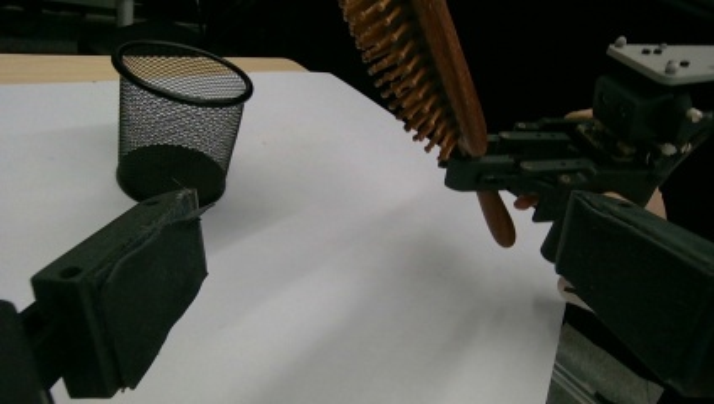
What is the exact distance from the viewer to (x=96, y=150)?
298mm

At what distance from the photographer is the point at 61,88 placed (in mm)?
340

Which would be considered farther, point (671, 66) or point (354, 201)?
point (354, 201)

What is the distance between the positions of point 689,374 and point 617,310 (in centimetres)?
1.5

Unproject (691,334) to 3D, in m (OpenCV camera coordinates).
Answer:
(0.058, 0.023, 0.063)

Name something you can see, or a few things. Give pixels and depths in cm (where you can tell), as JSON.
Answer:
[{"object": "mesh cup", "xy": [179, 118]}, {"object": "hairbrush", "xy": [421, 68], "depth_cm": 17.2}]

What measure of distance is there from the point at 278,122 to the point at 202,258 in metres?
0.38

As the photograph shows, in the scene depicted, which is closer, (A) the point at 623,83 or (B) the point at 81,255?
(B) the point at 81,255

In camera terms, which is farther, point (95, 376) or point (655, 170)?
point (655, 170)

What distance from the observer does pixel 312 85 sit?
0.59 meters

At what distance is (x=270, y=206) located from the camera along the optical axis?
0.33 metres

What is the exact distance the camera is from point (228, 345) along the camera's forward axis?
219mm

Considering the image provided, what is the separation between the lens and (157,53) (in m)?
0.27

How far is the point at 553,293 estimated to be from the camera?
40.3 cm

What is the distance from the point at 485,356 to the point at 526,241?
227mm

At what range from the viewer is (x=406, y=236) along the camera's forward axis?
0.38 m

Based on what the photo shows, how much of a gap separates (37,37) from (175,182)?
1.79m

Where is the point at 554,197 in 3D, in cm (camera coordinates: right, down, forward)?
(12.1, -0.3, 22.3)
